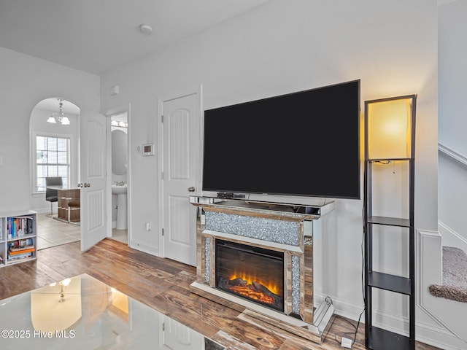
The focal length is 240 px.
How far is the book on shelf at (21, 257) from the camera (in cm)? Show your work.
Edges: (7, 258), (32, 255)
Real span ~ 34.1 cm
Apparent span = sqrt((32 - 7)**2 + (258 - 255)**2) = 25 px
Distance from the camera = focal length * real span / apparent span = 240 * 34.1 / 25 = 327.4 cm
